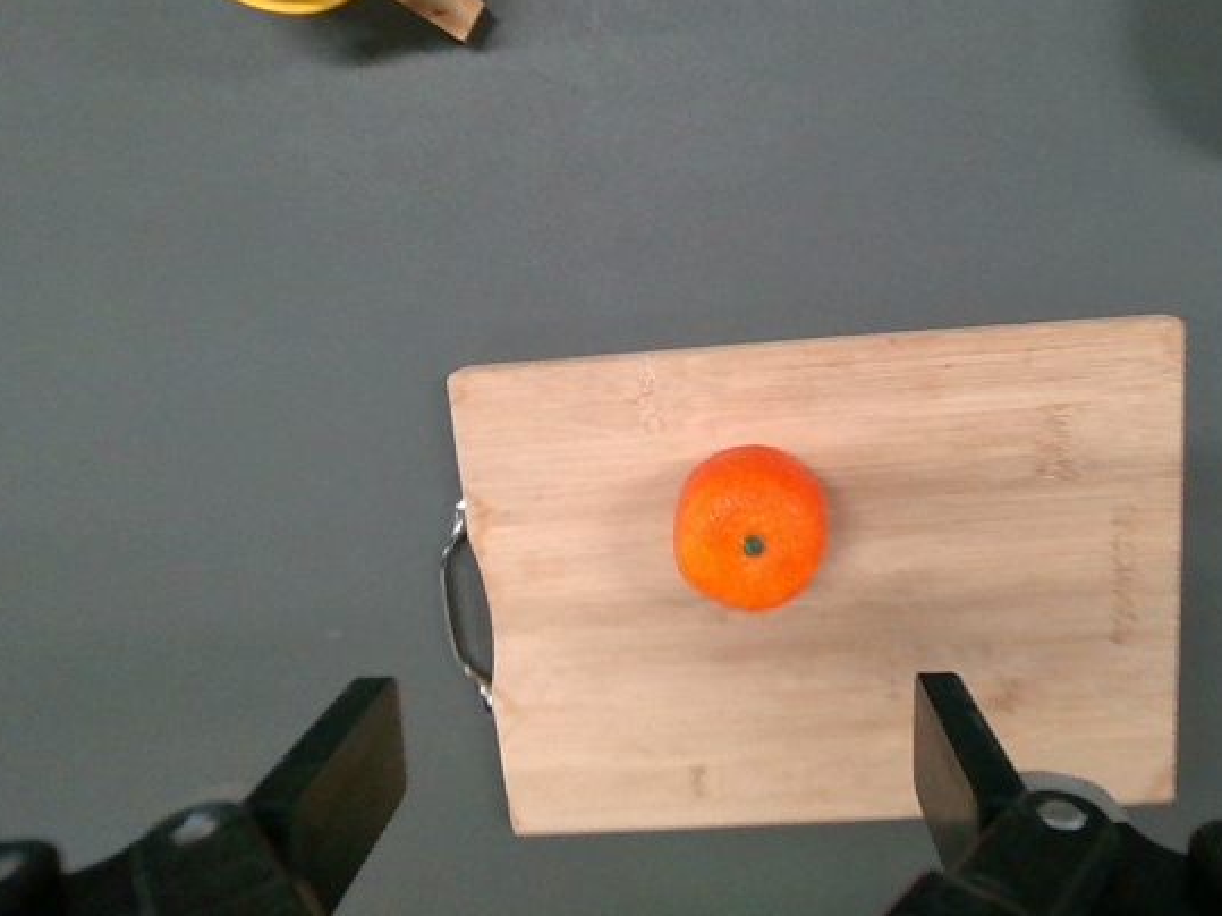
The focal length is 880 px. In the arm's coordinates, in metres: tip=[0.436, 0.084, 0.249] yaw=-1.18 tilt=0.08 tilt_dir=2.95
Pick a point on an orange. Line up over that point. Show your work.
Orange: pixel (753, 527)
Spot straight below the gripper: (713, 474)
Offset right in the image ~ 0.016 m
Offset up in the image ~ -0.019 m
Image right, in the arm's axes = (cos(yaw), sin(yaw)) = (cos(-1.18), sin(-1.18)) = (0.381, -0.925)
Image up, in the arm's axes = (-sin(yaw), cos(yaw)) = (0.925, 0.381)
Move = offset right * image right + offset up * image up = 0.016 * (0.381, -0.925) + (-0.019) * (0.925, 0.381) = (-0.011, -0.022) m
Goal = tip + move = (0.436, 0.084) + (-0.011, -0.022) = (0.425, 0.062) m
Distance to move = sqrt((-0.011)**2 + (-0.022)**2) = 0.025 m
Lined up already (within 0.02 m)? 0.025 >= 0.02, so no
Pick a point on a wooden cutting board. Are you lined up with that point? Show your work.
Wooden cutting board: pixel (935, 597)
Spot straight below the gripper: (713, 474)
Offset right in the image ~ 0.101 m
Offset up in the image ~ -0.071 m
Image right, in the arm's axes = (cos(yaw), sin(yaw)) = (cos(-1.18), sin(-1.18)) = (0.381, -0.925)
Image up, in the arm's axes = (-sin(yaw), cos(yaw)) = (0.925, 0.381)
Move = offset right * image right + offset up * image up = 0.101 * (0.381, -0.925) + (-0.071) * (0.925, 0.381) = (-0.027, -0.120) m
Goal = tip + move = (0.436, 0.084) + (-0.027, -0.120) = (0.409, -0.036) m
Distance to move = sqrt((-0.027)**2 + (-0.120)**2) = 0.123 m
Lined up (within 0.02 m)? 0.123 >= 0.02, so no
